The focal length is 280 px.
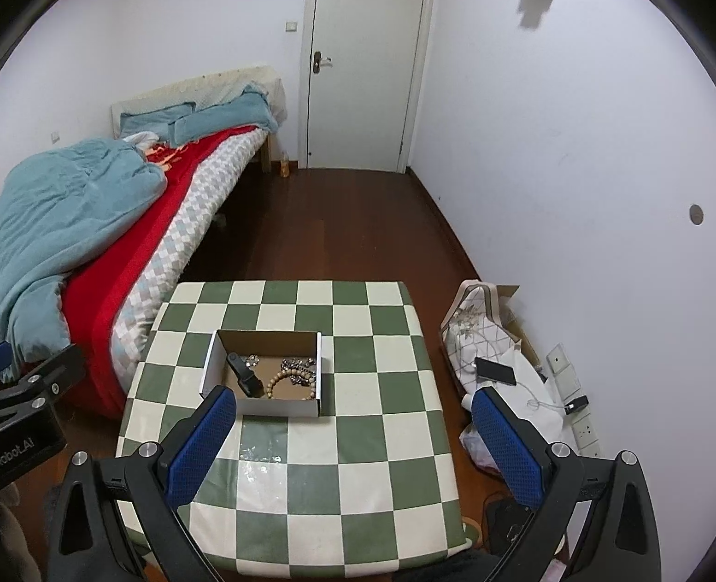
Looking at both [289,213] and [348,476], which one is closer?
[348,476]

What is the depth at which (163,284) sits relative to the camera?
2.015 feet

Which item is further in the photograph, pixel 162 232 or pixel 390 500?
pixel 162 232

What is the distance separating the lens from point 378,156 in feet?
7.541

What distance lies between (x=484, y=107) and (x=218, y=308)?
4.758 ft

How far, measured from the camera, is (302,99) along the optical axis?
1.860m

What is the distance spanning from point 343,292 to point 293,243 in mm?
962

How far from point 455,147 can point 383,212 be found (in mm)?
649

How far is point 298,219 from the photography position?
1.685 meters

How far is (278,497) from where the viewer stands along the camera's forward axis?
319 millimetres

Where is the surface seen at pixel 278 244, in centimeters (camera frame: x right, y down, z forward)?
(-42.5, -25.0, 147.6)

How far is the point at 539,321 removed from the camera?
0.871m

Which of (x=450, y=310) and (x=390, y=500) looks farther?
(x=450, y=310)

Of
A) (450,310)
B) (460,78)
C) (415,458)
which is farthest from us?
(460,78)

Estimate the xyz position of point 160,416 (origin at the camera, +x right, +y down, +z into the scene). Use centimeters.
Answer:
(-34.4, 21.3, 37.0)

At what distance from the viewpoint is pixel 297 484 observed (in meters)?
0.338

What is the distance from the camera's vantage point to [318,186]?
2.046 m

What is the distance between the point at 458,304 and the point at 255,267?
94.4 cm

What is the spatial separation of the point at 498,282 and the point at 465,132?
2.853 feet

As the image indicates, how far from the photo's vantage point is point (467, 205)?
142.6cm

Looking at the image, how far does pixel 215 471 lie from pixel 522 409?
30.20 inches

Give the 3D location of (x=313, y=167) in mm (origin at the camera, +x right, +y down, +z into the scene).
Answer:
(-385, -1091, 2322)

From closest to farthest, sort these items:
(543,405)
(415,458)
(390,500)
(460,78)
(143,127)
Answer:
(390,500) < (415,458) < (543,405) < (460,78) < (143,127)
